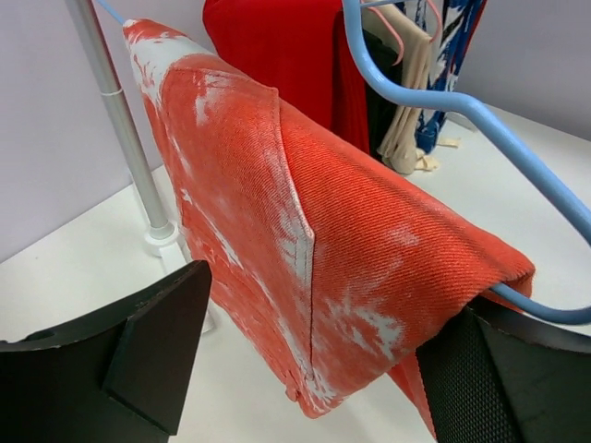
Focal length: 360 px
> How far into the scene is pixel (104, 222), counting from the camera (inches)? Answer in JSON.
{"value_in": 24.2}
> Tell me which of pixel (102, 135) and pixel (259, 376) is more distant from the lens. Answer in JSON.
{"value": "pixel (102, 135)"}
> Along the viewing direction, how far away is pixel (91, 118) (inches)? Answer in JSON.
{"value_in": 22.3}
> Camera-to-pixel (279, 81) range (inches)? Answer in JSON.
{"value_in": 18.2}
> How much distance lies between pixel (102, 135) and pixel (104, 222), point to point (inches)? Answer in JSON.
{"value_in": 5.8}
> Tell me how far into the scene pixel (351, 326) sits, measured from the camera. In inches, please. Answer in JSON.
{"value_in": 5.0}
> Give me the range from the camera to pixel (300, 32). In inches, please. Answer in JSON.
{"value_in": 15.5}
